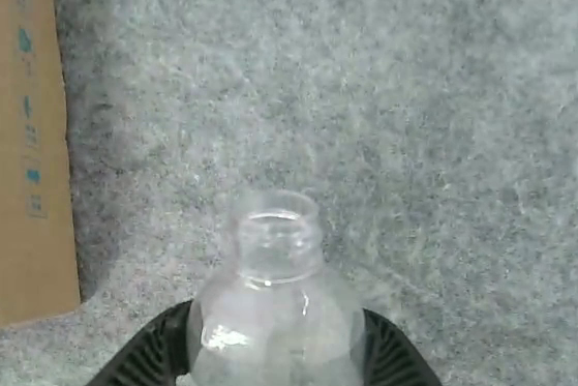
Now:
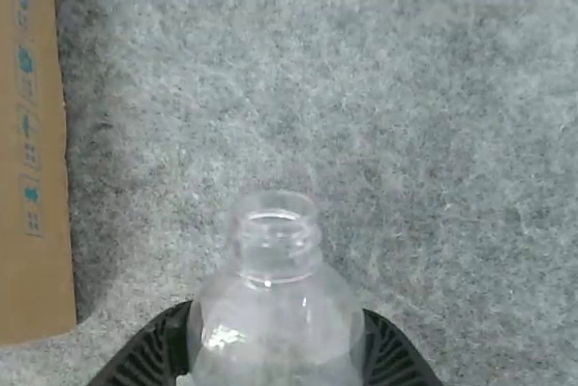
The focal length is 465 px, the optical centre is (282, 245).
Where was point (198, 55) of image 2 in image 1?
[197, 34]
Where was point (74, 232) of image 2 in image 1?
[76, 212]
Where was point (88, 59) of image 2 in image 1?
[86, 38]
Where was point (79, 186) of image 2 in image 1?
[80, 167]
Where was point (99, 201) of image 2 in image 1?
[100, 182]
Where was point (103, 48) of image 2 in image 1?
[102, 27]
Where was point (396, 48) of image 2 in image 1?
[397, 26]
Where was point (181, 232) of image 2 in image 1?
[182, 212]
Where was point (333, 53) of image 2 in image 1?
[333, 32]
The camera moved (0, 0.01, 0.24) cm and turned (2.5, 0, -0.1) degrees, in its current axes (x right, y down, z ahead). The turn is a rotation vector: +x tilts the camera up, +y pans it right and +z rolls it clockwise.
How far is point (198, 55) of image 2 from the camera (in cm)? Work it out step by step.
Match in image 1: (197, 34)
Lens distortion: small
Without the rotation = (197, 34) rotated by (-2.5, 0, 0.1) degrees = (199, 58)
Parallax in y = 58 - 55 = 3 px, too small to triangulate
Depth by eye ≈ 19.7 cm
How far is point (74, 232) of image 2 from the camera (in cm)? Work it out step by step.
Match in image 1: (76, 212)
Lens distortion: small
Without the rotation = (76, 212) rotated by (-2.5, 0, 0.1) degrees = (76, 232)
Parallax in x = 76 - 74 = 2 px, too small to triangulate
Depth by eye ≈ 19.1 cm
